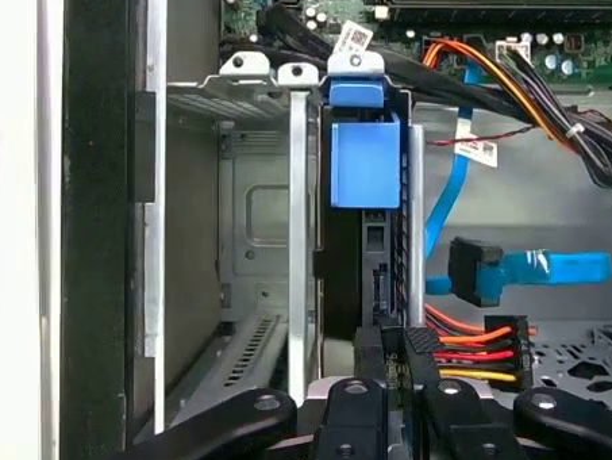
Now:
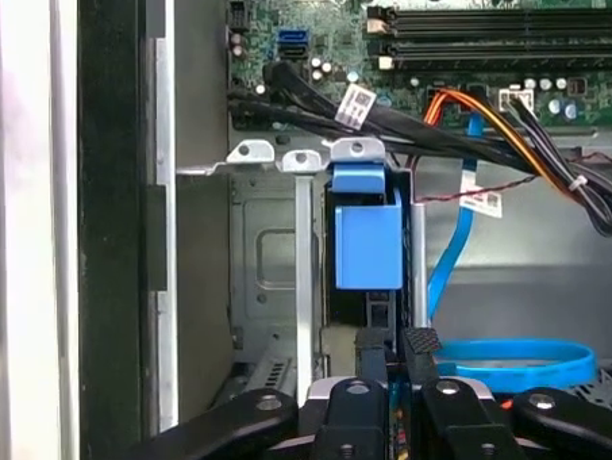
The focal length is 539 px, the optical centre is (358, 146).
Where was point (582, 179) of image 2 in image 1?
[580, 127]
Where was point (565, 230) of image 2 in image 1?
[559, 190]
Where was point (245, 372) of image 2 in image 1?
[231, 332]
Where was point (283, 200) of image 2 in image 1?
[273, 155]
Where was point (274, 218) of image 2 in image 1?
[264, 174]
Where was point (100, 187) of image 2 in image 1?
[87, 89]
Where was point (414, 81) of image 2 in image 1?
[409, 33]
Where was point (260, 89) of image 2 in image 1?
[252, 38]
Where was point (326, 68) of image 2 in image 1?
[320, 18]
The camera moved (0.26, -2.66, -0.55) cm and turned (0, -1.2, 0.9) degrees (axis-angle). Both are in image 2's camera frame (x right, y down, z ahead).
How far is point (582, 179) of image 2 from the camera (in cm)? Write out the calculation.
Same point in image 1: (580, 127)
Lens distortion: small
Corrected for the turn = (580, 127) rotated by (0, 1.2, -0.9) degrees = (593, 123)
Shift in y = 123 - 179 = -56 px
Pixels from centre = 123 - 146 = -23 px
Depth = (focal length * move down - pixels from centre * move ahead) / shift = (539 * (-2.66) - (-23) * (-0.55)) / (-56) = (-1433.74 - 12.65) / (-56) = -1446.39 / (-56) = 25.8 cm
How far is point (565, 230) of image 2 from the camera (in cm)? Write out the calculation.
Same point in image 1: (559, 190)
Lens distortion: small
Corrected for the turn = (559, 190) rotated by (0, 1.2, -0.9) degrees = (573, 187)
Shift in y = 187 - 230 = -43 px
Pixels from centre = 187 - 146 = 41 px
Depth = (focal length * move down - pixels from centre * move ahead) / shift = (539 * (-2.66) - 41 * (-0.55)) / (-43) = (-1433.74 - (-22.55)) / (-43) = -1411.19 / (-43) = 32.8 cm
